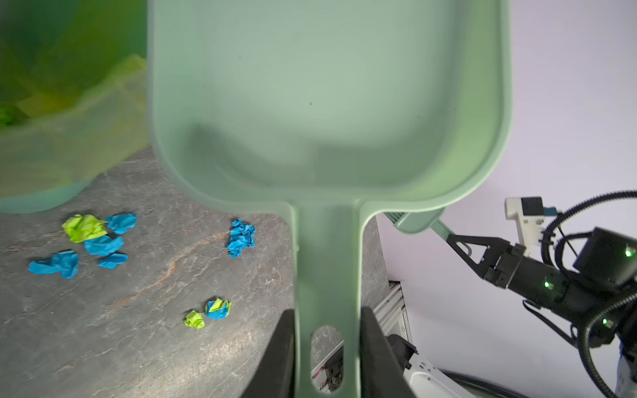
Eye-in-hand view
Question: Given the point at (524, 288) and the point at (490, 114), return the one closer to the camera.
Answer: the point at (490, 114)

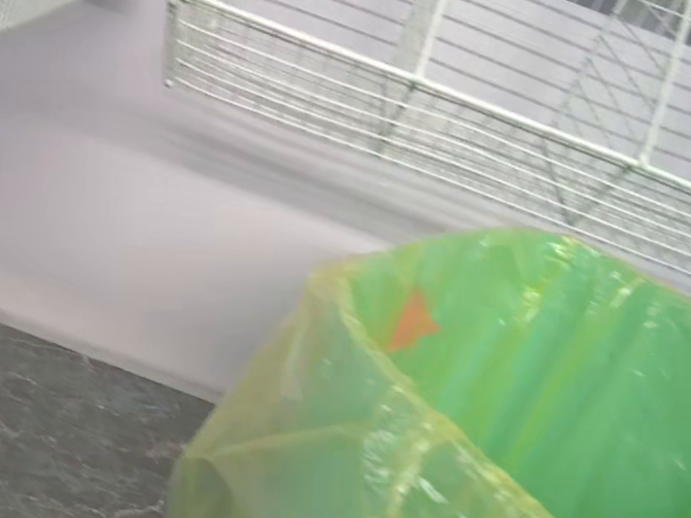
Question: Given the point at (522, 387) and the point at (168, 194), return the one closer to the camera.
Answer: the point at (522, 387)

